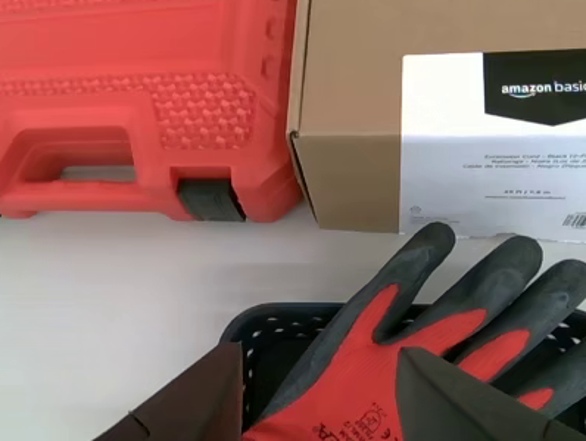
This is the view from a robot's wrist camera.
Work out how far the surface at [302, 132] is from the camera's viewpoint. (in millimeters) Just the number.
259
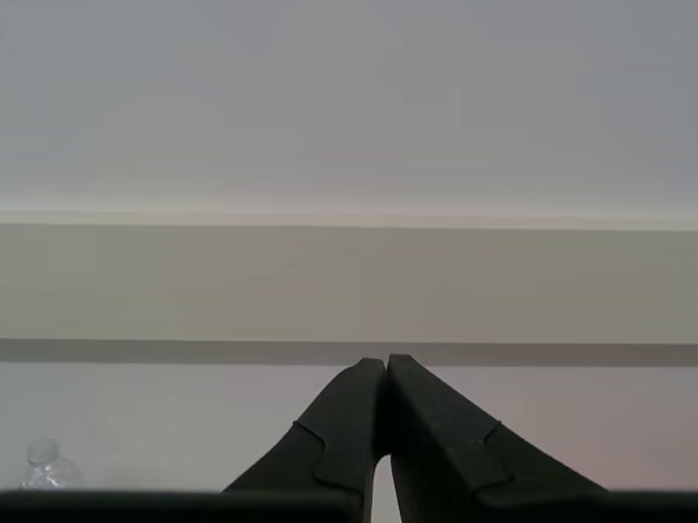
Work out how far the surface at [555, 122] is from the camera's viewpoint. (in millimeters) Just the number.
443
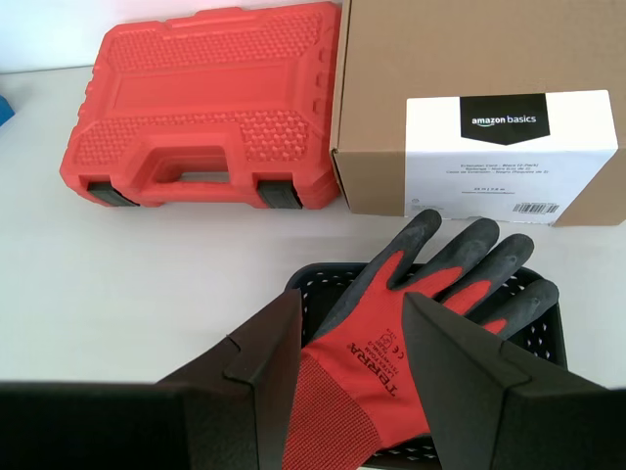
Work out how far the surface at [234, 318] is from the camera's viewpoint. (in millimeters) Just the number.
346
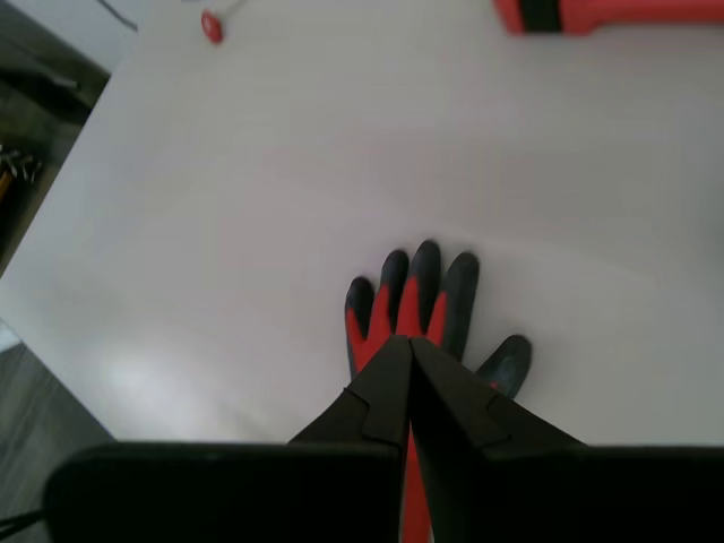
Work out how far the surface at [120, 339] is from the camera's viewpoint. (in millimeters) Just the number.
560
